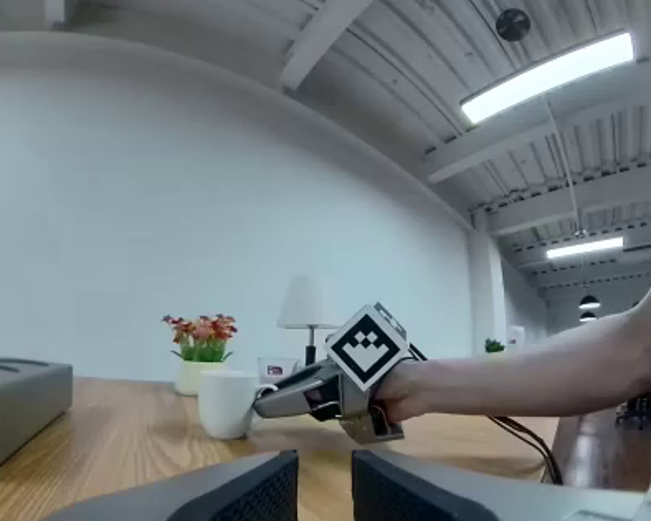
Which is the more distant of the spot at <443, 258> and the white mug at <225, 404>? Answer: spot at <443, 258>
Of the spot at <342, 149> and the spot at <137, 422>, which has the smaller depth? Answer: spot at <137, 422>
camera to the spot at <395, 189> distance pls
[meters] Answer: 2.24
Estimate the camera's range to the spot at <157, 344>. [meters] Answer: 0.97
How far back from the lens is the spot at <248, 229> (meters)? Answer: 1.39
How far into the scene is the spot at <542, 283>, counting from the camera (meters)? Answer: 3.87
What's the length of the vector from the white mug at <225, 404> to the spot at <395, 189> (meters)? Answer: 2.27
